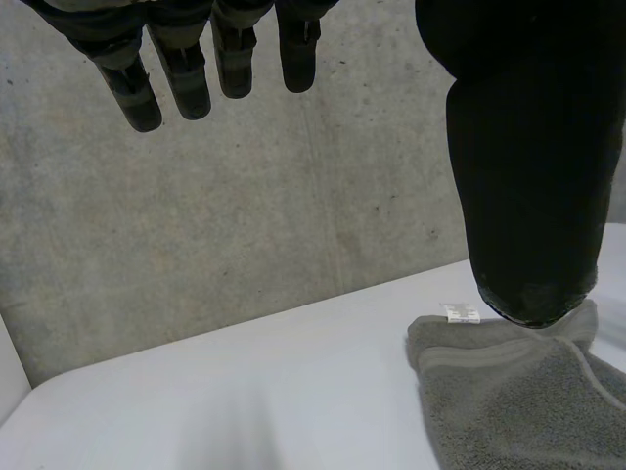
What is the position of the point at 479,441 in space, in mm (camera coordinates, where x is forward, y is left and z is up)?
(343, -149, -183)

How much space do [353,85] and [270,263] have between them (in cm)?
36.1

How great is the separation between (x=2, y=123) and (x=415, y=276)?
2.486 ft

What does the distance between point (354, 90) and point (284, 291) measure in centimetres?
39.5

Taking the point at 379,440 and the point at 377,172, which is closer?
the point at 379,440

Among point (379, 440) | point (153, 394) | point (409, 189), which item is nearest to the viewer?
point (379, 440)

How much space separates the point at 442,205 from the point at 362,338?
1.153 feet

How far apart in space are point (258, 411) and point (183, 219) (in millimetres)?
355

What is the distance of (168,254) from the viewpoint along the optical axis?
67.6 cm

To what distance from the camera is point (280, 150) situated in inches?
27.05

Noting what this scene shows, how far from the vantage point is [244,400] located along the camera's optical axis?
49.5cm

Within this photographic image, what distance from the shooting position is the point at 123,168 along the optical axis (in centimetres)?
63.2

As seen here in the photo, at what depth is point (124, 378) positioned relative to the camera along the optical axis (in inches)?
23.87

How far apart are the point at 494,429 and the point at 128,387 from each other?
0.508 metres

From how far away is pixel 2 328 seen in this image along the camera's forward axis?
2.008 feet

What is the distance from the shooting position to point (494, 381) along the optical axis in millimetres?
401

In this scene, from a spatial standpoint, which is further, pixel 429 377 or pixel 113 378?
pixel 113 378

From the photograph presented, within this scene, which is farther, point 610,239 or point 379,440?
point 610,239

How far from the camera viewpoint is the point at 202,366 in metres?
0.598

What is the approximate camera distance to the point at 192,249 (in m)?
0.683

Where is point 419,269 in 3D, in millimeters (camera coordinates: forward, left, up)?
(801, -219, -66)

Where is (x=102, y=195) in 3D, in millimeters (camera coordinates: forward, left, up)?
(633, 351, 71)

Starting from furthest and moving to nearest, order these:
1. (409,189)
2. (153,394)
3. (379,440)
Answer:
(409,189), (153,394), (379,440)
